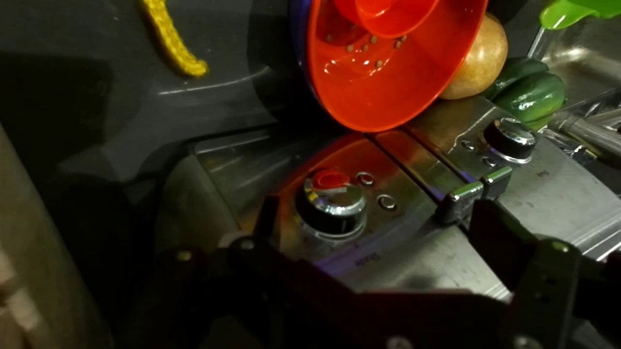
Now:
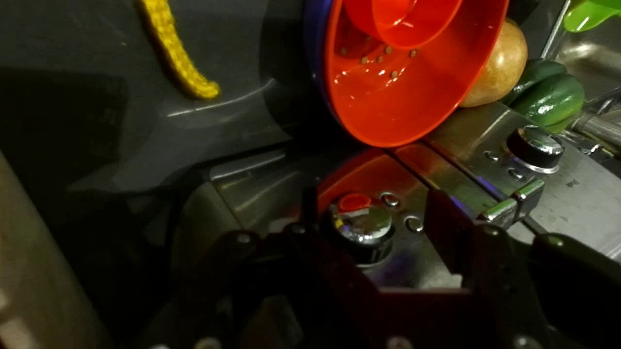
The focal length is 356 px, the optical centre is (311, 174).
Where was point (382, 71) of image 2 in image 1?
[367, 61]
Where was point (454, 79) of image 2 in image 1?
[435, 70]
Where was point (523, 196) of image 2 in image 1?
[490, 180]
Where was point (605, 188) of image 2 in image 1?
[574, 179]
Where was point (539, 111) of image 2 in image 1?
[520, 107]
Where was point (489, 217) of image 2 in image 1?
[455, 197]
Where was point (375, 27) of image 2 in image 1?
[358, 15]
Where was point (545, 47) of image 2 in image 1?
[532, 46]
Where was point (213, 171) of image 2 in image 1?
[199, 145]
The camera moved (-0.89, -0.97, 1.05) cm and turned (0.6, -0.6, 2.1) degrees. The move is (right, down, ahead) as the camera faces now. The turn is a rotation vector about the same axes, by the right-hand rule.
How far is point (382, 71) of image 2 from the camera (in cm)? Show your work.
In image 1: (367, 61)
Lens distortion: small
Without the rotation = (367, 61) rotated by (-0.6, 0.6, -2.1) degrees = (367, 63)
Parallax in x = 367 − 382 = -15 px
Pixels from centre = 367 − 311 = 56 px
Depth = (focal length × move right − pixels from centre × move ahead) / parallax = (356 × (-0.89) − 56 × 1.05) / (-15) = (-316.84 − 58.8) / (-15) = -375.64 / (-15) = 25.0 cm
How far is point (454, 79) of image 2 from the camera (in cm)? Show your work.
In image 1: (435, 70)
Lens distortion: small
Without the rotation = (435, 70) rotated by (-0.6, 0.6, -2.1) degrees = (435, 69)
Parallax in x = 435 − 454 = -19 px
Pixels from centre = 435 − 311 = 124 px
Depth = (focal length × move right − pixels from centre × move ahead) / parallax = (356 × (-0.89) − 124 × 1.05) / (-19) = (-316.84 − 130.2) / (-19) = -447.04 / (-19) = 23.5 cm
